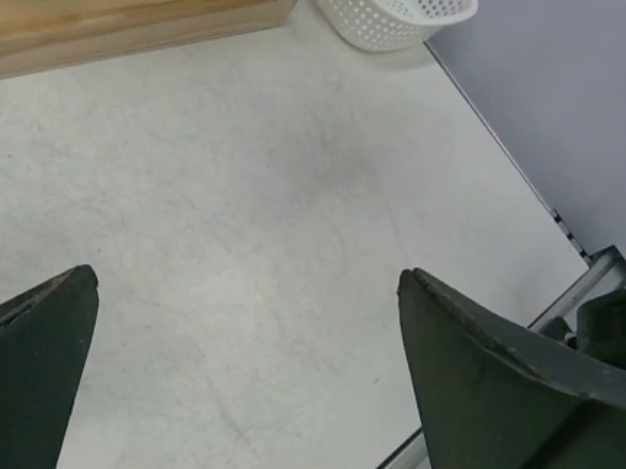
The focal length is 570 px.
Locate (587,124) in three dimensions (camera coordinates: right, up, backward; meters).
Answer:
(0.376, 0.152, -0.806)

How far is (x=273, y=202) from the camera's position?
0.568m

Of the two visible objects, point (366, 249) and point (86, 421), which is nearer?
point (86, 421)

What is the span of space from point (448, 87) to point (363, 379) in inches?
18.89

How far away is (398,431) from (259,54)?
1.411 feet

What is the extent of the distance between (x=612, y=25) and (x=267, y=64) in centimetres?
45.0

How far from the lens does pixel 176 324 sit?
457mm

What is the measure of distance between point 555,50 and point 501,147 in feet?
0.489

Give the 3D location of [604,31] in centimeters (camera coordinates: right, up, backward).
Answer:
(37.7, 26.3, -75.3)

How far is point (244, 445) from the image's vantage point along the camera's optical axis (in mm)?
445

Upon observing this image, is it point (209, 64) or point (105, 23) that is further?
point (209, 64)

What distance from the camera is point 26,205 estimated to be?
0.434 metres

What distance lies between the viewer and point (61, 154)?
18.46 inches

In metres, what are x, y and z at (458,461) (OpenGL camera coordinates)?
(0.026, -0.041, -0.108)

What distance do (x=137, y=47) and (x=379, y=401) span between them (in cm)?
41.5

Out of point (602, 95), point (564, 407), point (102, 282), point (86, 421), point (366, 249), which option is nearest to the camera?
point (564, 407)

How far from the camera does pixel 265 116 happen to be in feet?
2.013

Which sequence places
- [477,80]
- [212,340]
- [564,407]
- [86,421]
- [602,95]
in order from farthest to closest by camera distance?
[477,80], [602,95], [212,340], [86,421], [564,407]

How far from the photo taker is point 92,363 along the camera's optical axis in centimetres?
41.0

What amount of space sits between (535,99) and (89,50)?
24.63 inches

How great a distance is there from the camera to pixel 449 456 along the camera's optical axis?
0.373 feet

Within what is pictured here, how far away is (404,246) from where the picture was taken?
0.637 metres

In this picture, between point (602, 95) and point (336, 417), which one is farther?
point (602, 95)
